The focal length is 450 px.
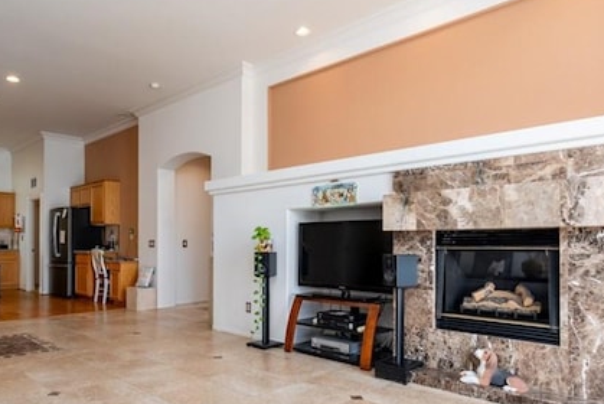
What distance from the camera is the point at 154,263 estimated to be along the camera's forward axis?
301 inches

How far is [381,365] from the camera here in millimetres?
3843

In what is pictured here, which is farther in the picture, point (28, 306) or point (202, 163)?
point (202, 163)

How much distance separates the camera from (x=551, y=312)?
3456 mm

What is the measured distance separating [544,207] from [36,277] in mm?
10082

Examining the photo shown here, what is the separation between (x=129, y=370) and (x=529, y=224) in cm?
347

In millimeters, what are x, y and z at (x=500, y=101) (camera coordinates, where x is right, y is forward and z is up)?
(1768, 4451, 885)

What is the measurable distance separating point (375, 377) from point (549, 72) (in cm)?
298

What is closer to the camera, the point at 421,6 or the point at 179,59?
the point at 421,6

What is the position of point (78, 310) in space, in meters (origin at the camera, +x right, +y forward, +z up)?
(-3.72, 6.99, -1.81)

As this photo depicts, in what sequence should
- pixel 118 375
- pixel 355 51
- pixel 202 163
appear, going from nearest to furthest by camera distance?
pixel 118 375, pixel 355 51, pixel 202 163

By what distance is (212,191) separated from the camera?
5.89m

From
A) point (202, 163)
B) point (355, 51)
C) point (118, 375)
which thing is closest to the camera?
point (118, 375)

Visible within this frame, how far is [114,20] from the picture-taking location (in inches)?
193

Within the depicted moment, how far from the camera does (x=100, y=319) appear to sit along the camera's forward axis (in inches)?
247

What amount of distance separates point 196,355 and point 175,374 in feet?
2.22

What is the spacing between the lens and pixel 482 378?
3493mm

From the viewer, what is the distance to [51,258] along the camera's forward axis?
360 inches

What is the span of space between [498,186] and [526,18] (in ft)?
5.65

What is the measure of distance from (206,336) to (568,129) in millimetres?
4125

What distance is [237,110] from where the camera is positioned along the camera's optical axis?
6.43 m

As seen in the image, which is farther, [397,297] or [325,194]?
[325,194]

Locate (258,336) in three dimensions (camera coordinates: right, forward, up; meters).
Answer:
(-0.52, 5.23, -1.61)
